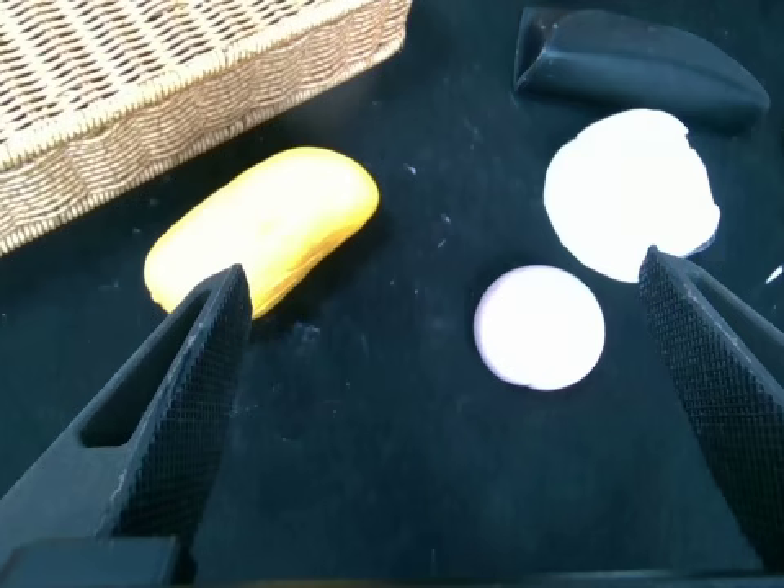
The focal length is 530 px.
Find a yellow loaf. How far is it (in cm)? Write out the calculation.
Location: (278, 218)
Opposite edges: (219, 190), (300, 280)
Size in pixels = sqrt((300 - 219)^2 + (280 - 190)^2) = 121 px
Physical size: about 5.6 cm
Distance = focal length * physical size / size in pixels = 530 * 5.6 / 121 = 24.5 cm
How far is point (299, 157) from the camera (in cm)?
26.0
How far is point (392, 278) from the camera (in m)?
0.30
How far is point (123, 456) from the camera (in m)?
0.07
